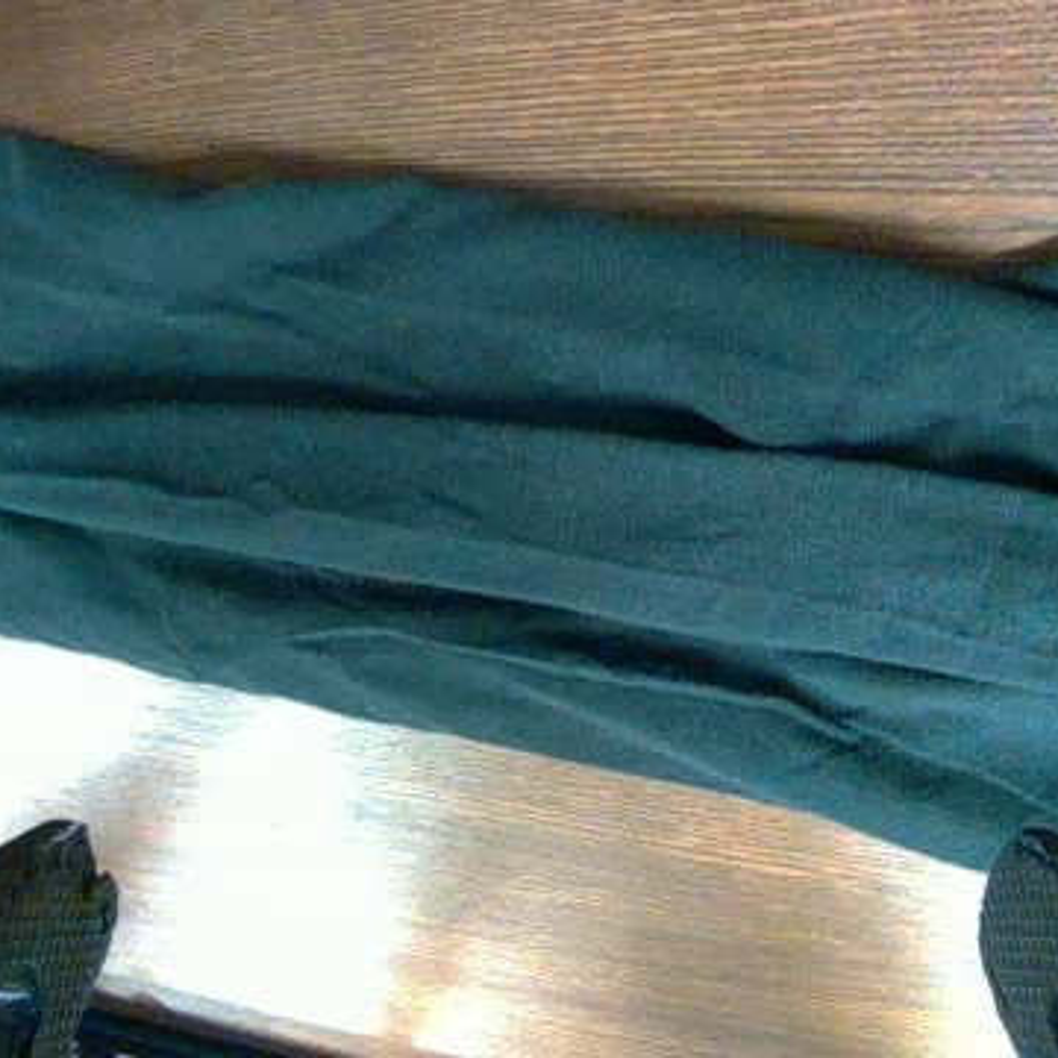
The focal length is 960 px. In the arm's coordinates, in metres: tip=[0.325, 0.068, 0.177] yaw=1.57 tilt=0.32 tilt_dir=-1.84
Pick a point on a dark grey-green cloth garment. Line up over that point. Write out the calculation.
Dark grey-green cloth garment: pixel (856, 539)
Spot straight below the gripper: (751, 438)
Error right in the picture ≈ 0.030 m
Error up in the picture ≈ -0.024 m
Picture right, in the arm's axes = (cos(yaw), sin(yaw)) = (cos(1.57), sin(1.57)) = (0.001, 1.000)
Picture up, in the arm's axes = (-sin(yaw), cos(yaw)) = (-1.000, 0.001)
Move = error right · picture right + error up · picture up = 0.030 · (0.001, 1.000) + (-0.024) · (-1.000, 0.001) = (0.024, 0.030) m
Goal = tip + move = (0.325, 0.068) + (0.024, 0.030) = (0.349, 0.098) m
Distance to move = √(0.024² + 0.030²) = 0.038 m
Already lined up (within 0.02 m)? 0.038 ≥ 0.02, so no
